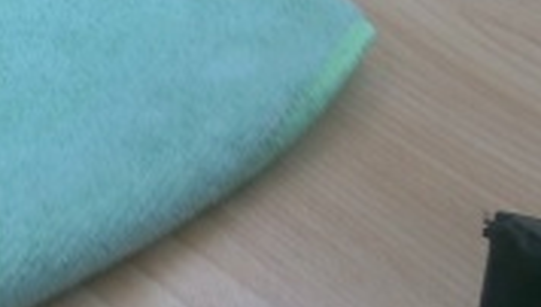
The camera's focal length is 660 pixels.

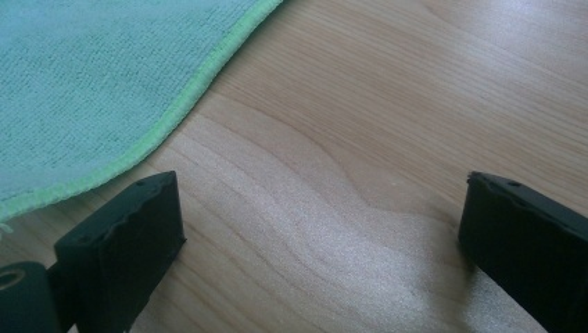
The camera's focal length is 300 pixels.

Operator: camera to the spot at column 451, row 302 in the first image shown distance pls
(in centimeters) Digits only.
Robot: 14.3
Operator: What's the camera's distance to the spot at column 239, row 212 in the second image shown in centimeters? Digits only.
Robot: 10.1
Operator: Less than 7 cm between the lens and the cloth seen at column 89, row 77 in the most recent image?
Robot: no
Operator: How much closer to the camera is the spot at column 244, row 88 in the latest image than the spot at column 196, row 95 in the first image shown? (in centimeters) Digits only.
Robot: 4.1
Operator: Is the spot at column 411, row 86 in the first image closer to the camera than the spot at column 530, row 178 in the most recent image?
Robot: no
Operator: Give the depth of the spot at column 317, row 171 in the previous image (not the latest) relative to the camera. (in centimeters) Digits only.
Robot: 16.2
